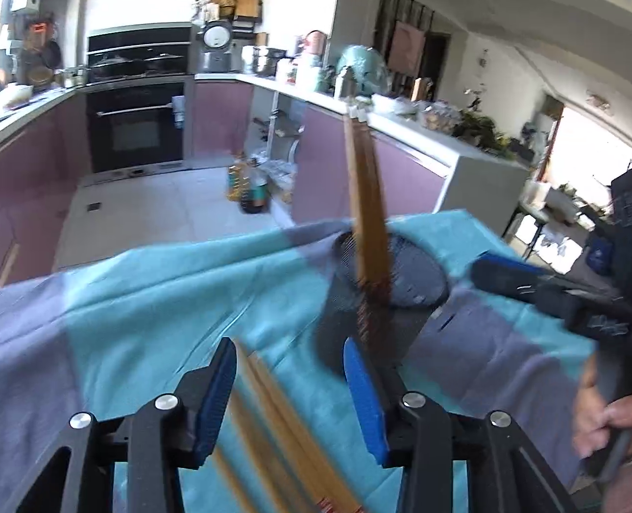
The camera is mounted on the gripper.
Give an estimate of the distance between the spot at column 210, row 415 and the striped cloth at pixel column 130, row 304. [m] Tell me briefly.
roughly 0.197 m
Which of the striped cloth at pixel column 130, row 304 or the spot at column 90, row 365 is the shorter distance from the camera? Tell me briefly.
That's the spot at column 90, row 365.
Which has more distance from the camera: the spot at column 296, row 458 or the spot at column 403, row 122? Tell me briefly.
Farther: the spot at column 403, row 122
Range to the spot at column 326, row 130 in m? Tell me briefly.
That's 1.224 m.
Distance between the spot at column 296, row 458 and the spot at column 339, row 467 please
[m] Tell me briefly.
Somewhere around 0.031 m.
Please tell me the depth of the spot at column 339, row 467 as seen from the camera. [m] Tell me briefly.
0.164 m from the camera.
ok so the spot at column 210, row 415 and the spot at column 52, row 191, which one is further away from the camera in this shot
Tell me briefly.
The spot at column 52, row 191.
